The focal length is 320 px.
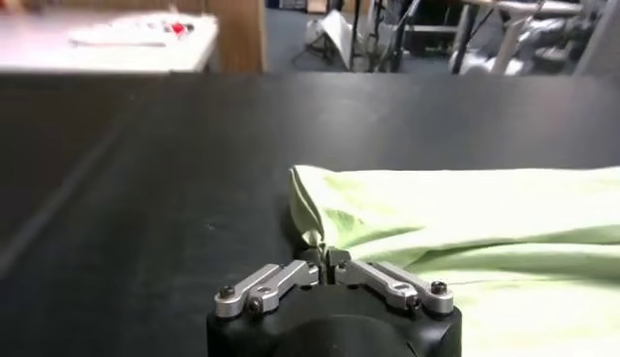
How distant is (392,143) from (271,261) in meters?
0.217

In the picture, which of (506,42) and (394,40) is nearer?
(506,42)

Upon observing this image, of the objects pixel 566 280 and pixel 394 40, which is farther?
pixel 394 40

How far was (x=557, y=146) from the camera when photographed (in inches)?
15.21

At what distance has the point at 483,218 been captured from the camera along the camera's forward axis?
0.252m

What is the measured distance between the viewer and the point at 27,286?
7.85 inches

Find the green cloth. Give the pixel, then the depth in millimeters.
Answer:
(465, 223), 244 millimeters

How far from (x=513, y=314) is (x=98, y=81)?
0.594m

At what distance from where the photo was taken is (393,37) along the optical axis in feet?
7.101

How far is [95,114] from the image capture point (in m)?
0.399

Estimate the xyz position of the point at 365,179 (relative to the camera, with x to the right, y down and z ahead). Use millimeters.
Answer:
(50, 0, 287)

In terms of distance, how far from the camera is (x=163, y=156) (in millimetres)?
328

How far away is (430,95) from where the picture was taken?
19.58 inches

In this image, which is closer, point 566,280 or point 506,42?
point 566,280

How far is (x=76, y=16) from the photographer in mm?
857

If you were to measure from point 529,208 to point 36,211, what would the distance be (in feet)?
1.338

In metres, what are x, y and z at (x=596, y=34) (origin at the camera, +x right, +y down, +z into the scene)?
(1.185, -0.600, 1.310)

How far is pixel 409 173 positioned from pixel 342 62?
3212mm
